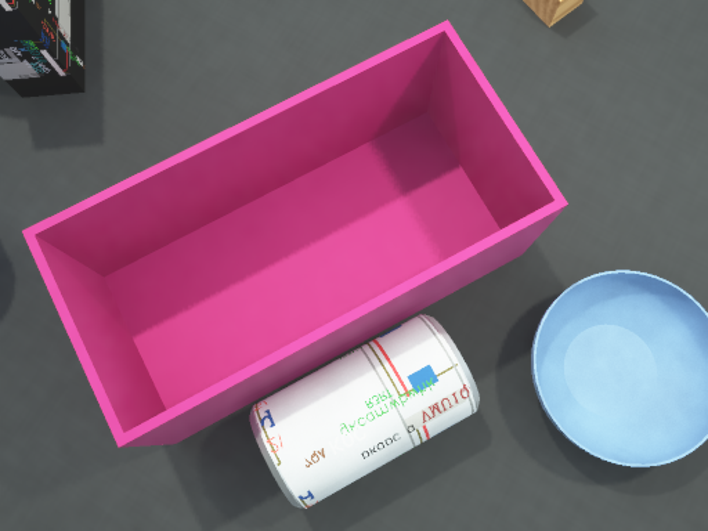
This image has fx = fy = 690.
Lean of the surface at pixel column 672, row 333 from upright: 51 degrees
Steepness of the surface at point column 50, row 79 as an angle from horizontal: 90 degrees
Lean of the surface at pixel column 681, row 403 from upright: 51 degrees
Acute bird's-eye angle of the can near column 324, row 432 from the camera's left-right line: 29 degrees
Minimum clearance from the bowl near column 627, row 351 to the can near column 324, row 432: 3.5 centimeters
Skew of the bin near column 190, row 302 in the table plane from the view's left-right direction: 29 degrees
